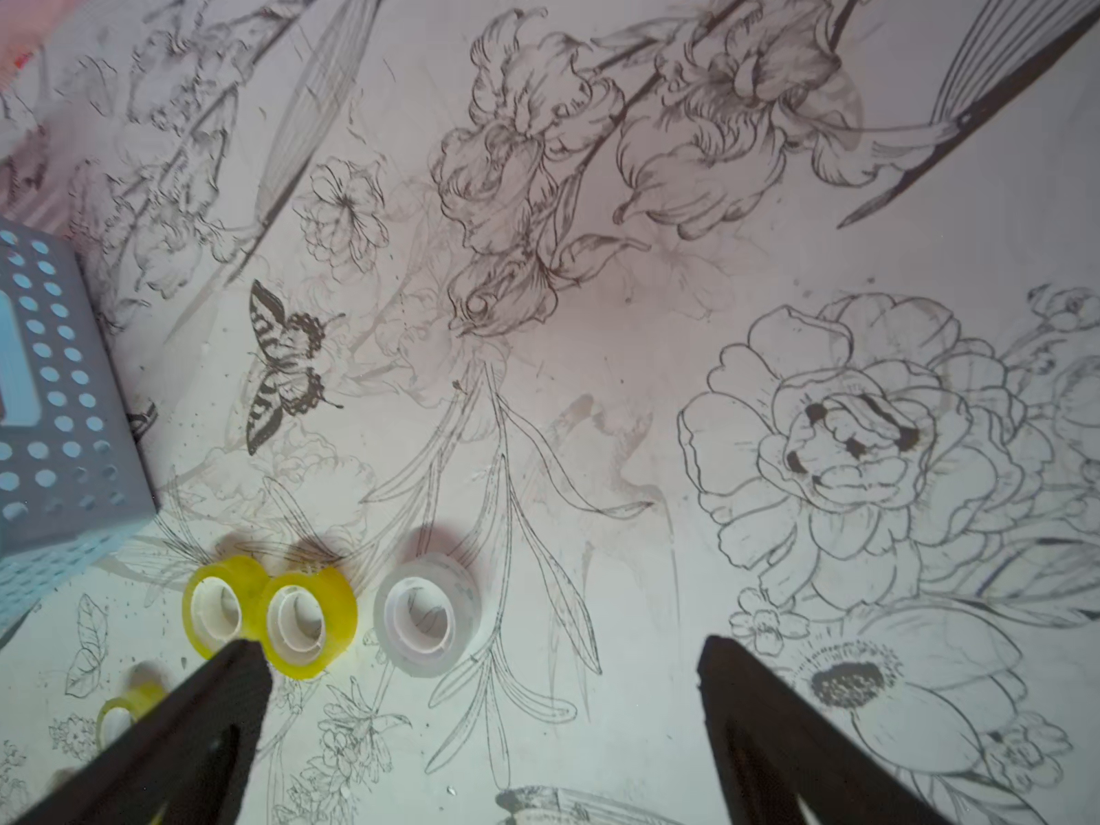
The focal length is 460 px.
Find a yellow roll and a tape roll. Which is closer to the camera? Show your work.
Yellow roll: pixel (224, 591), depth ≈ 26.5 cm
Tape roll: pixel (425, 608), depth ≈ 22.7 cm
Compare the depths: 22.7 < 26.5
Closer: tape roll
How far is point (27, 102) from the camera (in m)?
0.339
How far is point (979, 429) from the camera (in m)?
0.159
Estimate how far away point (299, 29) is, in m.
0.258
